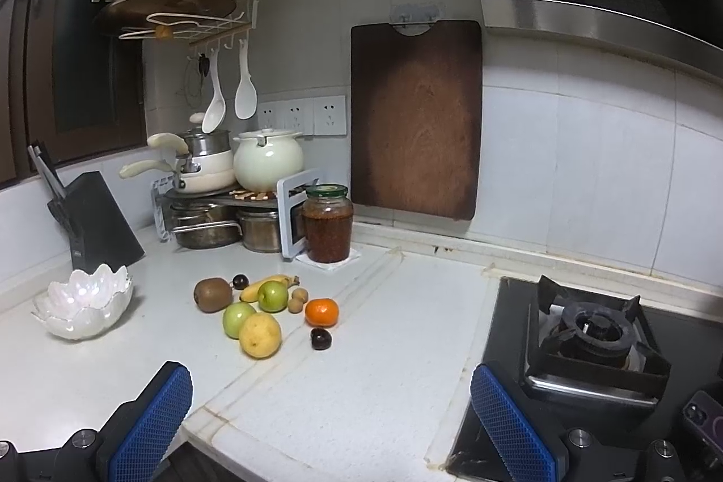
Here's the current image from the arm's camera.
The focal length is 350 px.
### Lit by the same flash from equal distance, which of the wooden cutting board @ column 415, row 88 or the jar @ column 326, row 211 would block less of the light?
the jar

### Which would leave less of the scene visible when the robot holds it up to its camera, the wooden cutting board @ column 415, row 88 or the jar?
the wooden cutting board

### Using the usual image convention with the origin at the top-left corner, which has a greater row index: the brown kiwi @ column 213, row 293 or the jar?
the brown kiwi

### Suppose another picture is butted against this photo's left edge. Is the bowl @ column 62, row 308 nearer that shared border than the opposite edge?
yes

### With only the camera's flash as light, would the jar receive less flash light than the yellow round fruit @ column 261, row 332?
yes

